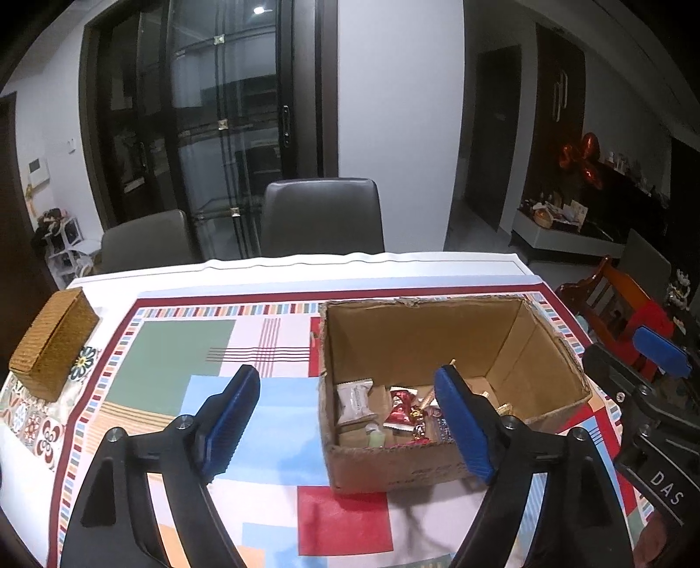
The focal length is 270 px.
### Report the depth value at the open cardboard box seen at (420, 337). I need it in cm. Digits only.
28.4

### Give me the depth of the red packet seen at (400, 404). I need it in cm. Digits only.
29.8

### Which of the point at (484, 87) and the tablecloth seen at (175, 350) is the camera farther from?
point at (484, 87)

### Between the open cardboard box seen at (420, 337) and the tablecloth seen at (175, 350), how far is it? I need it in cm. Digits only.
39.0

